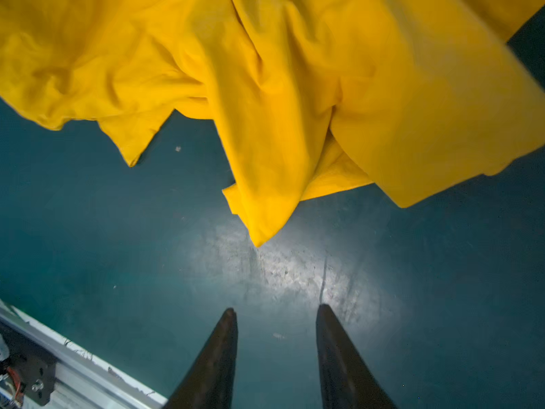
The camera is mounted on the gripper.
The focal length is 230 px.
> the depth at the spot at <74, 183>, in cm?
Approximately 25 cm.
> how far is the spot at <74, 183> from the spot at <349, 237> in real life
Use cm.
Approximately 30 cm.
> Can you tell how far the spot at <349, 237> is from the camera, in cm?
Approximately 19 cm.
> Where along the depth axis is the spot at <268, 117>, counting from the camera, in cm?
Approximately 15 cm.
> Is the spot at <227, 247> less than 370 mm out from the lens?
Yes.
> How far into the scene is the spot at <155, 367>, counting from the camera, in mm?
Approximately 263 mm.
